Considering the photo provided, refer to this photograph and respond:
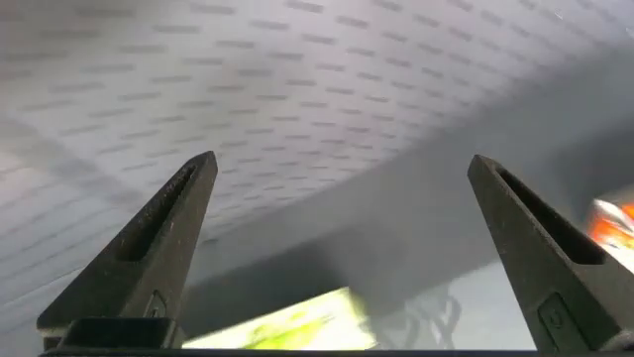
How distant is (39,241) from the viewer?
296 millimetres

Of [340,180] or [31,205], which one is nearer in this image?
[31,205]

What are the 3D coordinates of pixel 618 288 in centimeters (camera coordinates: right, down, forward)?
(6.6, 2.4, 7.1)

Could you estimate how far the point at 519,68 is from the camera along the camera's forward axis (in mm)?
302

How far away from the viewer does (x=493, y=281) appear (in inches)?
10.15

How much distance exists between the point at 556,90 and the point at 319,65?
25.4cm

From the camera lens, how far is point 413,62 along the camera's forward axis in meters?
0.262

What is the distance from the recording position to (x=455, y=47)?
26.2 cm

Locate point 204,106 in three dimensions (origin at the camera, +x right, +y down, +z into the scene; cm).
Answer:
(-8.4, -5.5, 23.7)

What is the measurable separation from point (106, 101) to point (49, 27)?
0.050 meters

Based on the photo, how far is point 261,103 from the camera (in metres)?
0.250

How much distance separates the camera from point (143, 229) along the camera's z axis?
0.292 ft

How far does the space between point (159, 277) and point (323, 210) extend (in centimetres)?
26.9

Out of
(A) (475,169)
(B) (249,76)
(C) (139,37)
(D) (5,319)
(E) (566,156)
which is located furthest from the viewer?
(D) (5,319)

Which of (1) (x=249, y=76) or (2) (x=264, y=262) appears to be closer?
(1) (x=249, y=76)

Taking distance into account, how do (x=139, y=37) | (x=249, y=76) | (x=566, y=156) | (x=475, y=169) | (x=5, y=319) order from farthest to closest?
(x=5, y=319) > (x=566, y=156) > (x=249, y=76) > (x=139, y=37) > (x=475, y=169)

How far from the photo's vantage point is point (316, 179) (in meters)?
0.345

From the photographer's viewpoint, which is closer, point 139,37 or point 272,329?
point 139,37

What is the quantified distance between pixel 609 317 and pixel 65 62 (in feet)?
0.851

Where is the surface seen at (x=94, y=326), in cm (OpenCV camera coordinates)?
(-4.3, 2.8, 6.1)

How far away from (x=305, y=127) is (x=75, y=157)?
178 mm

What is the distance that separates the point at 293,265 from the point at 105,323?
0.272 metres

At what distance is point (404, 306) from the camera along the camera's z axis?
271mm
